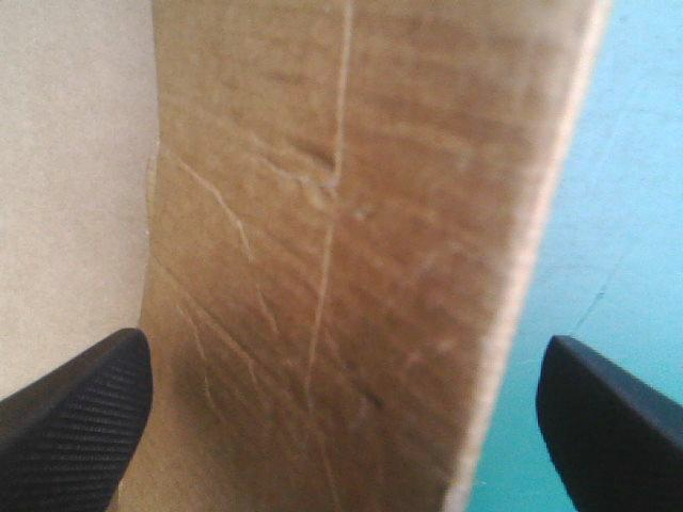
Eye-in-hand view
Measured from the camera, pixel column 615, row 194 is 166 mm away.
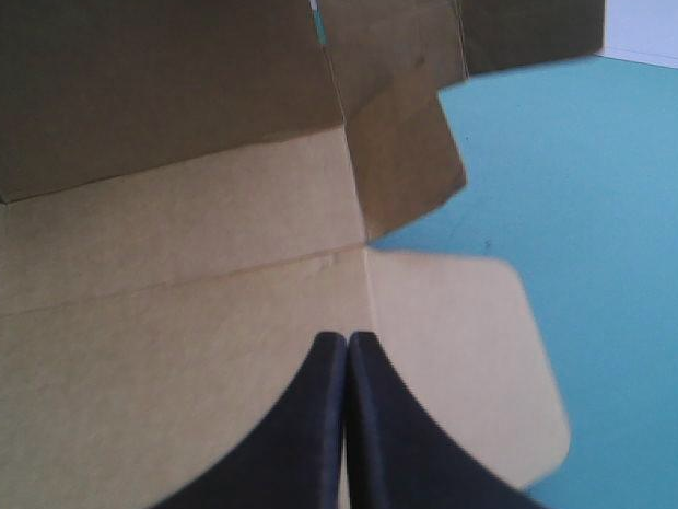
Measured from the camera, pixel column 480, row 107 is 579 mm away.
